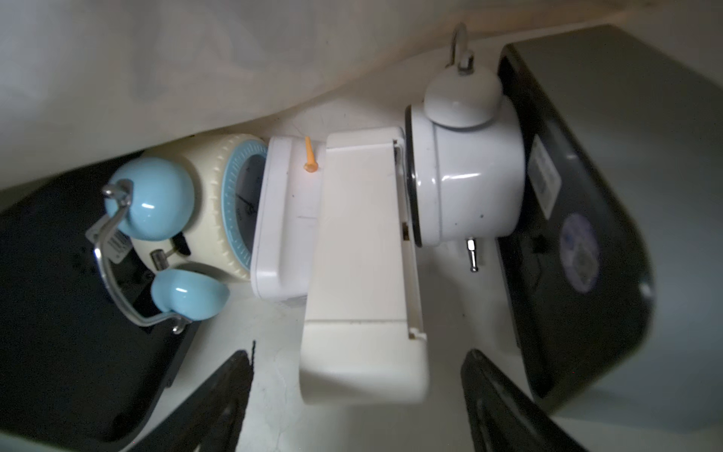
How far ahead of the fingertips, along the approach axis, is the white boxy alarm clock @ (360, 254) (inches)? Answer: 1.1
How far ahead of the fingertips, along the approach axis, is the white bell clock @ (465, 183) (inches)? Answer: 1.8
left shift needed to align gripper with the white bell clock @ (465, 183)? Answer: no
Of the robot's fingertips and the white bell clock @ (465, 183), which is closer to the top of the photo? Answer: the white bell clock @ (465, 183)
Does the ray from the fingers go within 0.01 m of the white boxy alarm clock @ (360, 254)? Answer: no
